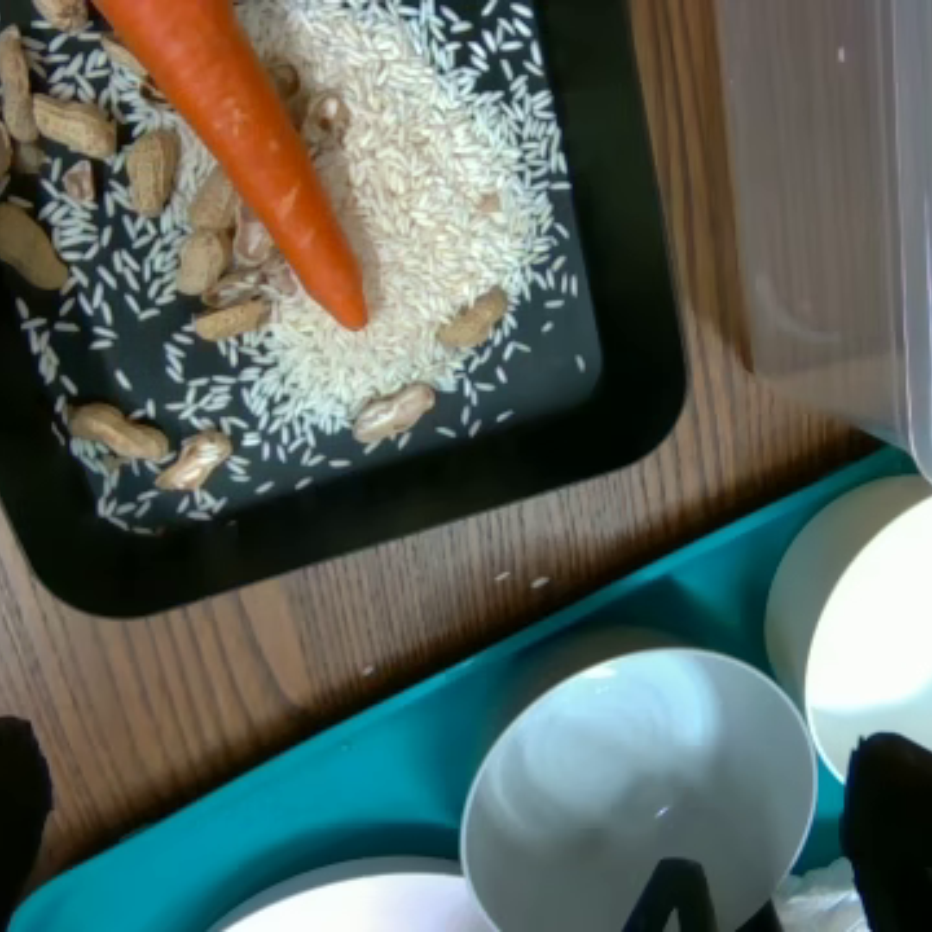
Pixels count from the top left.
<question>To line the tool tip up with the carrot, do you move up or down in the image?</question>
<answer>up</answer>
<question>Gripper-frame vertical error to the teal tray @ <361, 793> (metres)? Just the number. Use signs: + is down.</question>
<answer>0.163</answer>
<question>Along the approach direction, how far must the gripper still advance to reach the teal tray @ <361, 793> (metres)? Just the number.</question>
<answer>0.146</answer>
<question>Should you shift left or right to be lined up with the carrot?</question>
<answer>left</answer>
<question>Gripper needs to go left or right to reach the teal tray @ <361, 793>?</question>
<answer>left</answer>
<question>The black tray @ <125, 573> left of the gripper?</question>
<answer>yes</answer>
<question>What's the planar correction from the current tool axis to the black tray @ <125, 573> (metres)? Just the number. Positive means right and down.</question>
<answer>[-0.093, 0.063]</answer>
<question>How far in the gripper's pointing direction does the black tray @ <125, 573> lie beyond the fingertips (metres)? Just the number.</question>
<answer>0.135</answer>
